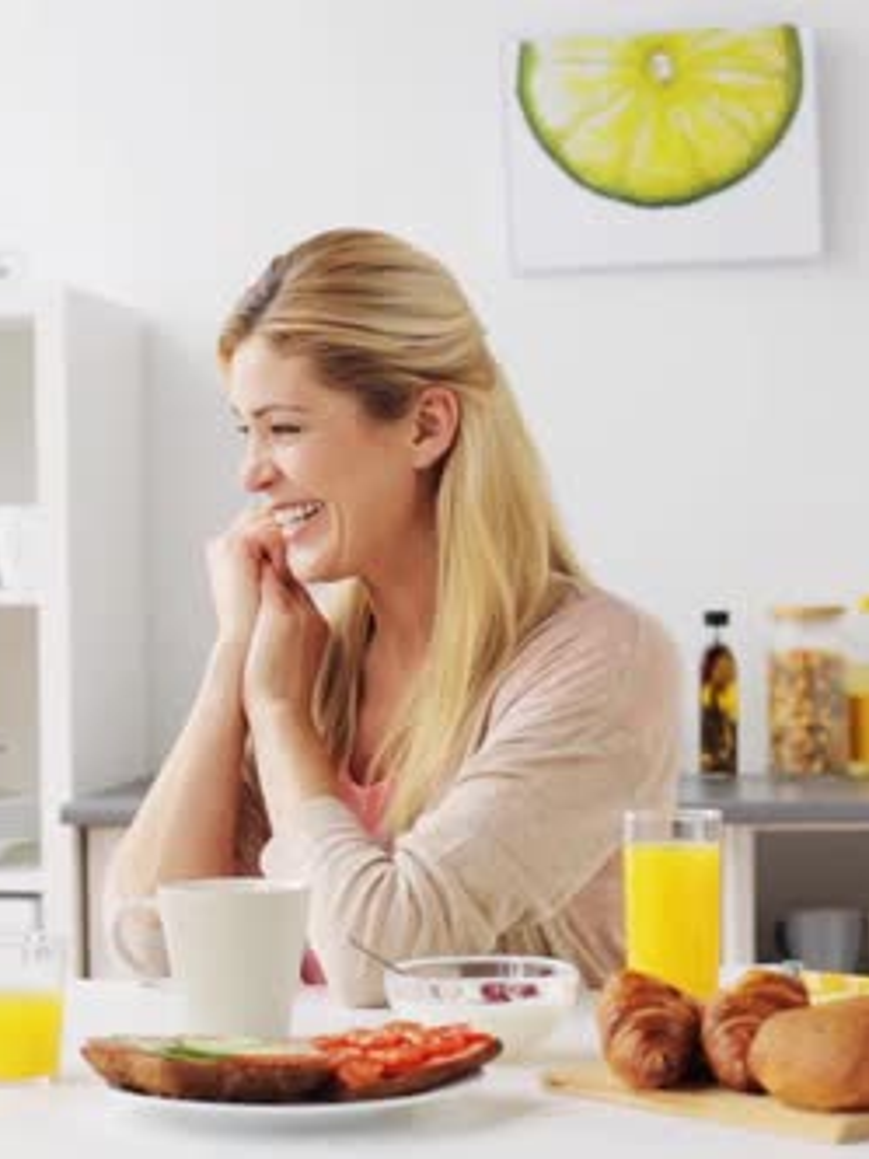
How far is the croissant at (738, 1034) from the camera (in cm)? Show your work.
Endpoints: (785, 968), (717, 1083)
True span ≈ 7.5 cm
Apparent span = √((785 − 717)² + (1083 − 968)²) = 134 px
Focal length ≈ 2680 px
Depth = focal length × true span / apparent span = 2680 × 7.5 / 134 = 150.0 cm
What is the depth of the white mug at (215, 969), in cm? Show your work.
Endpoints: (144, 912), (306, 912)
True span ≈ 10.2 cm
Apparent span = 306 − 144 = 162 px
Depth = focal length × true span / apparent span = 2680 × 10.2 / 162 = 168.7 cm
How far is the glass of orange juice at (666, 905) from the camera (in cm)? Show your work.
Endpoints: (697, 810), (696, 1000)
True span ≈ 12.8 cm
Apparent span = √((697 − 696)² + (1000 − 810)²) = 190 px
Depth = focal length × true span / apparent span = 2680 × 12.8 / 190 = 180.5 cm
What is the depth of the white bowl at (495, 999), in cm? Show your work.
Endpoints: (384, 993), (581, 993)
True span ≈ 12.1 cm
Apparent span = 581 − 384 = 197 px
Depth = focal length × true span / apparent span = 2680 × 12.1 / 197 = 164.6 cm
